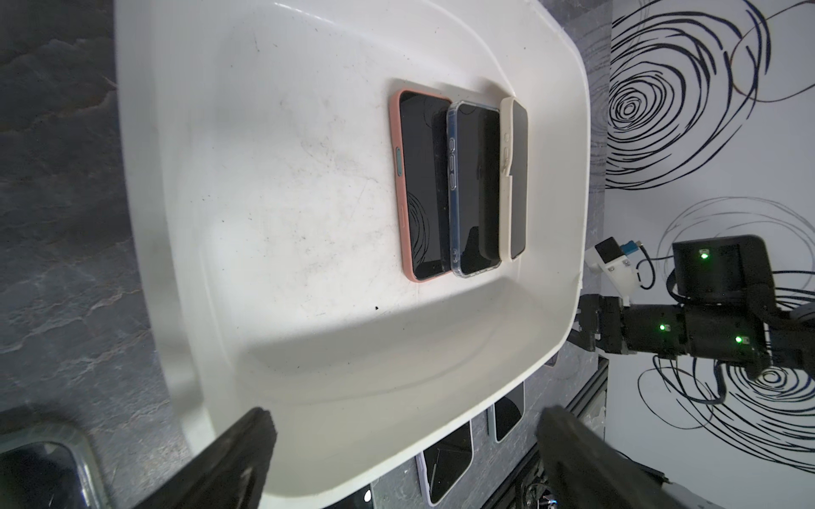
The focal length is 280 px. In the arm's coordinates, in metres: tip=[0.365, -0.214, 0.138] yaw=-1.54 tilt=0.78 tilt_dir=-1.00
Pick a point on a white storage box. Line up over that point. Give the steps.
White storage box: at (286, 198)
Spot straight below the gripper: (283, 324)
Gap right in the picture ≈ 0.004 m
Gap up in the picture ≈ 0.078 m
Picture right, in the arm's axes = (cos(yaw), sin(yaw)) = (cos(-1.54), sin(-1.54)) = (0.031, -1.000)
Picture up, in the arm's axes = (-sin(yaw), cos(yaw)) = (1.000, 0.031)
Move = gap right × picture right + gap up × picture up = 0.004 × (0.031, -1.000) + 0.078 × (1.000, 0.031) = (0.078, -0.002) m
New position = tip + move = (0.365, -0.214) + (0.078, -0.002) = (0.443, -0.216) m
Length of the move = √(0.078² + (-0.002)²) = 0.078 m
Lined up before moving (within 0.02 m)? 0.078 ≥ 0.02, so no
